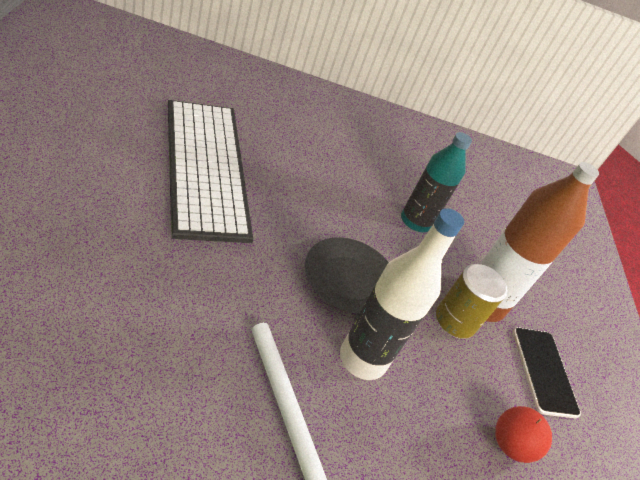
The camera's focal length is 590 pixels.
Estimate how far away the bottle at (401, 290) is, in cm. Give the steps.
Actual size ≈ 7.1 cm
Edges: (380, 278), (429, 307)
Apparent size = √((429 - 380)² + (307 - 278)²) = 57 px
Depth = focal length · actual size / apparent size = 590 · 7.1 / 57 = 73.5 cm
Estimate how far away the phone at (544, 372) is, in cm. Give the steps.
Actual size ≈ 15.6 cm
Edges: (529, 329), (560, 416)
Apparent size = √((560 - 529)² + (416 - 329)²) = 92 px
Depth = focal length · actual size / apparent size = 590 · 15.6 / 92 = 100.0 cm
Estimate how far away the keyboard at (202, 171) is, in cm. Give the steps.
Actual size ≈ 12.7 cm
Edges: (170, 172), (242, 170)
Apparent size = √((242 - 170)² + (172 - 170)²) = 72 px
Depth = focal length · actual size / apparent size = 590 · 12.7 / 72 = 104.1 cm
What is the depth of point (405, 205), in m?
1.120
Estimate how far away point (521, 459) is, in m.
0.799
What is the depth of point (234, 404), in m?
0.767
